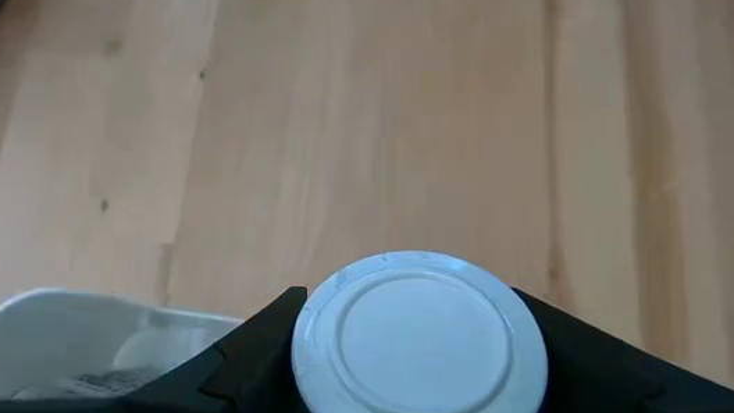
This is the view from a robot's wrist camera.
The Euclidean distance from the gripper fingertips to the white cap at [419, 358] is 3.6 cm.
